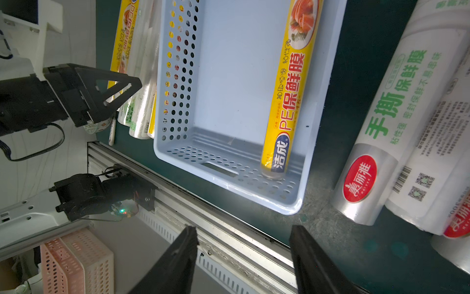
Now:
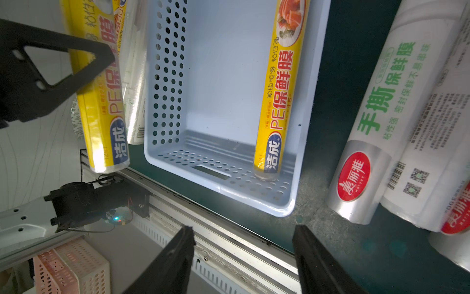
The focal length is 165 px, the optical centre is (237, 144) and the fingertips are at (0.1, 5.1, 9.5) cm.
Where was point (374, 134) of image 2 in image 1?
[382, 138]
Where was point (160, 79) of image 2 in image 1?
[171, 76]
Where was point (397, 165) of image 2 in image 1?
[403, 169]
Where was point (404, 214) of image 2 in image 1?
[408, 216]
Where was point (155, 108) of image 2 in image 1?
[165, 105]
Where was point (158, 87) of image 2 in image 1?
[169, 84]
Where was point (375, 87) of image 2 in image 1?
[385, 92]
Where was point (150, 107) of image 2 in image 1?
[161, 104]
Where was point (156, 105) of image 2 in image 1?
[166, 102]
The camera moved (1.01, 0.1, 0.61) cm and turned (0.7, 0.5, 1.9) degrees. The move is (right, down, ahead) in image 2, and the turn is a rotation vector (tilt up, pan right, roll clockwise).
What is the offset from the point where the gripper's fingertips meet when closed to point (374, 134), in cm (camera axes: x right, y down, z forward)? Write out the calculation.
In image 1: (382, 138)
Lens distortion: small
With the camera's turn undone = (382, 138) rotated by (-0.7, -0.5, -1.9) degrees = (379, 135)
Disparity in x = 379 - 374 = 5 px, too small to triangulate
Estimated depth ~ 16.3 cm
Right of the camera = (x - centre x) * depth / focal length = (374 - 237) * 16.3 / 165 = 13.5 cm
Down from the camera = (y - centre y) * depth / focal length = (134 - 144) * 16.3 / 165 = -1.0 cm
From the fingertips = (right, down, depth) - fingertips = (13.5, -1.0, 16.3) - (0.1, 5.1, 9.5) = (13.4, -6.1, 6.8) cm
Between the fingers? no
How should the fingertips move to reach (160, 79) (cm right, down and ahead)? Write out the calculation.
In image 1: (171, 76)
Lens distortion: small
With the camera's turn undone = (171, 76) rotated by (-0.7, -0.5, -1.9) degrees = (167, 80)
Disparity in x = 167 - 160 = 7 px, too small to triangulate
Estimated depth ~ 27.6 cm
Right of the camera ~ -12.9 cm
Down from the camera ~ -10.2 cm
From the fingertips = (right, down, depth) - fingertips = (-12.9, -10.2, 27.6) - (0.1, 5.1, 9.5) = (-13.0, -15.3, 18.1) cm
Between the fingers? no
